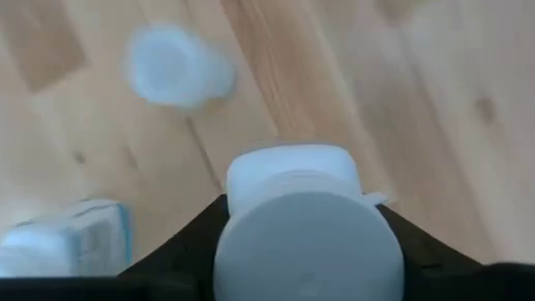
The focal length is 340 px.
width of the white cap near (180, 71): 31 millimetres
farther item, the small whitish bottle near (75, 243) vs the white cap near (180, 71): the small whitish bottle
point-to-point distance the small whitish bottle near (75, 243)–the white cap near (180, 71): 100 millimetres
